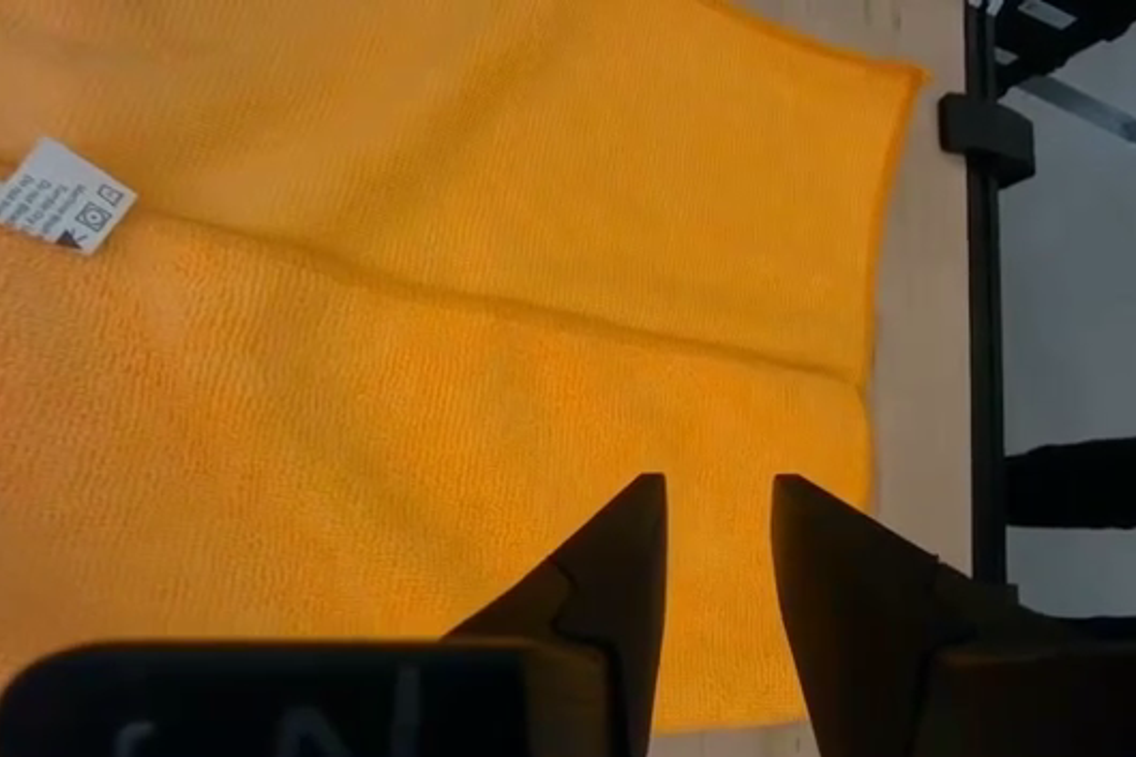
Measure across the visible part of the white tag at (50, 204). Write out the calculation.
True size ≈ 2.1 cm
Endpoints: (31, 234), (80, 159)
Apparent size = √((80 - 31)² + (234 - 159)²) = 90 px
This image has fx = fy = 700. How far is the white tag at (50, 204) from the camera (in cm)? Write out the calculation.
Depth = focal length · true size / apparent size = 700 · 2.1 / 90 = 16.3 cm
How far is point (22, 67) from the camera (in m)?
0.171
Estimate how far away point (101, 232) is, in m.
0.166
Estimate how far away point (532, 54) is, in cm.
23.0
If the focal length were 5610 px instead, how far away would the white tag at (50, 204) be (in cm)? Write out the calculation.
Depth = focal length · true size / apparent size = 5610 · 2.1 / 90 = 130.9 cm
